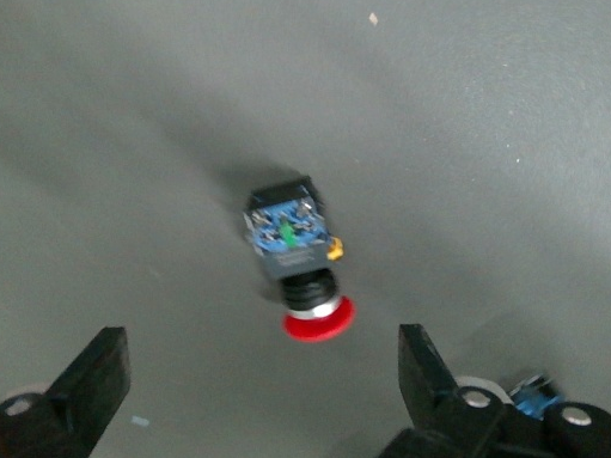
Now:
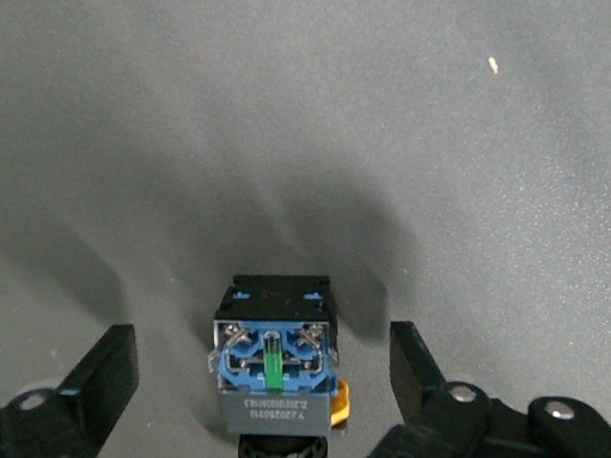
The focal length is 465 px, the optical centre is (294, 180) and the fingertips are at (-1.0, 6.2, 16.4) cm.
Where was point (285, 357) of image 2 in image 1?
[292, 225]
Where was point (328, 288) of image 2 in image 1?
[308, 181]
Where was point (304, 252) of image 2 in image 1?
[288, 163]
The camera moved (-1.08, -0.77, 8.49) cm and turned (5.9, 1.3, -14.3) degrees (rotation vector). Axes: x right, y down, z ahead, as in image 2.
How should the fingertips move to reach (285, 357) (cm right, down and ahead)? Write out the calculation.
Match in image 1: (292, 225)
Lens distortion: small
With the camera's turn undone = (292, 225) rotated by (-5.9, -1.3, 14.3) degrees = (264, 270)
Disparity in y = 270 - 357 = -87 px
Pixels from centre = 270 - 180 = 90 px
Depth = (focal length * move down - pixels from centre * move ahead) / disparity = (465 * (-0.77) - 90 * 8.49) / (-87) = (-358.05 - 764.1) / (-87) = -1122.15 / (-87) = 12.9 cm
Right of the camera = (x - centre x) * depth / focal length = (285 - 294) * 12.9 / 465 = -0.2 cm
Down from the camera = (y - centre y) * depth / focal length = (357 - 180) * 12.9 / 465 = 4.9 cm
Offset = (right, down, depth) - fingertips = (-0.2, 4.9, 12.9) - (-1.0, 6.2, 16.4) = (0.8, -1.3, -3.5) cm
If I closed now, would that point be between the fingertips? maybe
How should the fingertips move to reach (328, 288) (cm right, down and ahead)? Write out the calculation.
Match in image 1: (308, 181)
Lens distortion: small
With the camera's turn undone = (308, 181) rotated by (-5.9, -1.3, 14.3) degrees = (291, 231)
Disparity in y = 231 - 288 = -57 px
Pixels from centre = 231 - 180 = 51 px
Depth = (focal length * move down - pixels from centre * move ahead) / disparity = (465 * (-0.77) - 51 * 8.49) / (-57) = (-358.05 - 432.99) / (-57) = -791.04 / (-57) = 13.9 cm
Right of the camera = (x - centre x) * depth / focal length = (328 - 294) * 13.9 / 465 = 1.0 cm
Down from the camera = (y - centre y) * depth / focal length = (288 - 180) * 13.9 / 465 = 3.2 cm
Offset = (right, down, depth) - fingertips = (1.0, 3.2, 13.9) - (-1.0, 6.2, 16.4) = (2.0, -3.0, -2.5) cm
If I closed now, would that point be between the fingertips? no
